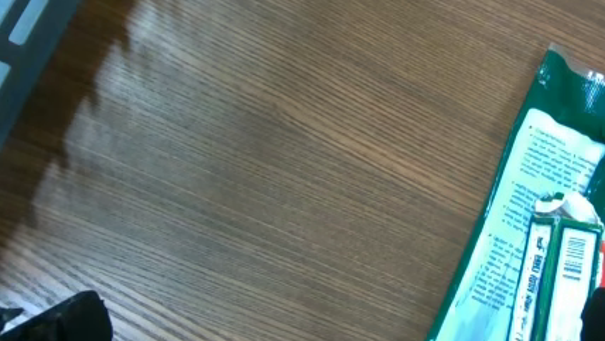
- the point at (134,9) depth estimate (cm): 27.4
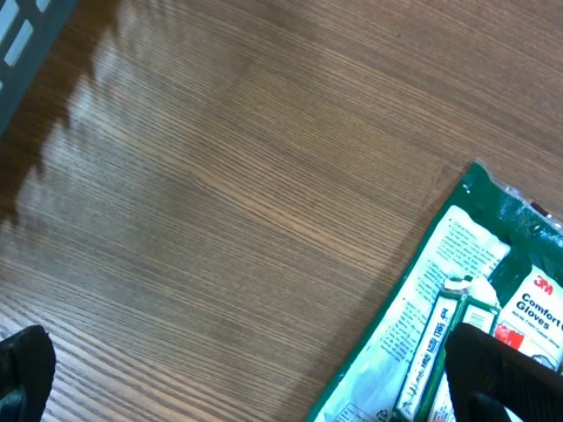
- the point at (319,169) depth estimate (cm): 28.1
